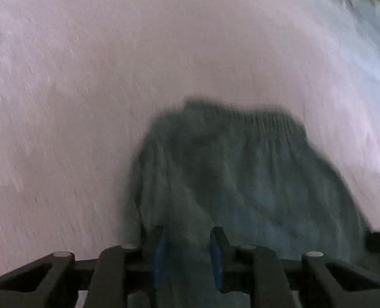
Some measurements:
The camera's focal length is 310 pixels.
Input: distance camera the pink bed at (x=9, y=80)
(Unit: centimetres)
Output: Depth: 20.6cm.
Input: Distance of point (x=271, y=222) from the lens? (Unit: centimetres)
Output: I'd estimate 20.4cm.
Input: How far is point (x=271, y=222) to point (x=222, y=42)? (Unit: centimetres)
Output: Approximately 24.7cm.
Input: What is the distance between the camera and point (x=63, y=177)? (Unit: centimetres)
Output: Its depth is about 18.2cm.
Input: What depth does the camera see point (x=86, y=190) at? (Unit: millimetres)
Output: Its depth is about 183mm.
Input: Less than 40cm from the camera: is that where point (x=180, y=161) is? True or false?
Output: True.
